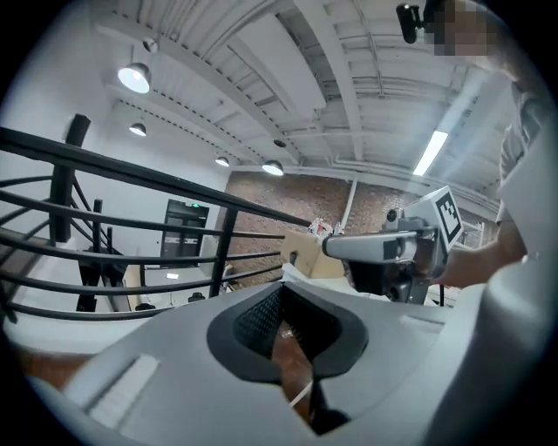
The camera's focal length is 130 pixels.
The difference in camera distance, the spot at 219,104 minus the spot at 396,253, is 1.84 m.
Along the camera's viewing axis, the spot at 397,175 is 2.54 m out.
Relative to the camera, the spot at 256,151 sits at a depth of 3.74 m.
From the viewpoint of this photo, the spot at 242,193 is 5.86 m away.
